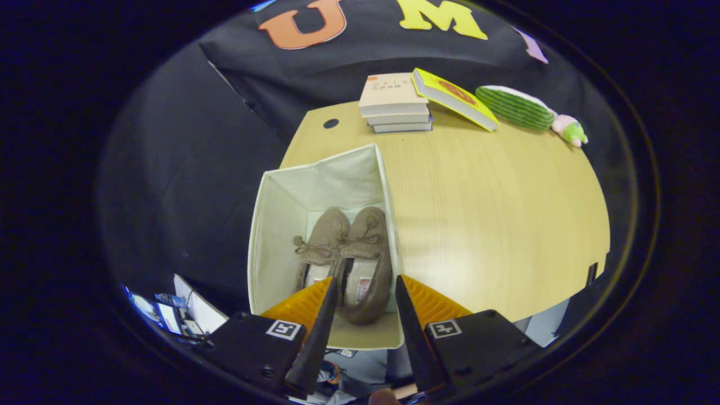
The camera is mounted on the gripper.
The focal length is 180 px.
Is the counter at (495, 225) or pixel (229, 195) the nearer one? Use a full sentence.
Of pixel (229, 195) and the counter at (495, 225), the one nearer the lens is the counter at (495, 225).

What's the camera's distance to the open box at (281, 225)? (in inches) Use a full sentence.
The range from the camera to the open box at (281, 225) is 11.4 inches.

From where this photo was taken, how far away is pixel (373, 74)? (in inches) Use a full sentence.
Pixel (373, 74) sits 19.4 inches from the camera.

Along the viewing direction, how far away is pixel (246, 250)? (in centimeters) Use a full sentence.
The z-distance from the camera to pixel (246, 250) is 75.9 centimeters.

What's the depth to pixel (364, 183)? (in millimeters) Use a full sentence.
Pixel (364, 183) is at a depth of 297 millimeters.

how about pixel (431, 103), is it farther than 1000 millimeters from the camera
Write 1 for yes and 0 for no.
0

